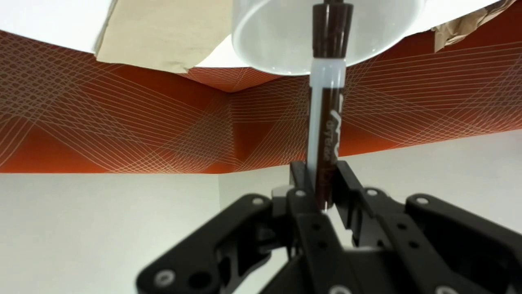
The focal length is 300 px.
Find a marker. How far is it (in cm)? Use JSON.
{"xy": [332, 12], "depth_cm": 12.7}
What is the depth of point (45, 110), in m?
0.712
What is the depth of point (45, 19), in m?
0.255
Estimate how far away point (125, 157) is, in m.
0.898
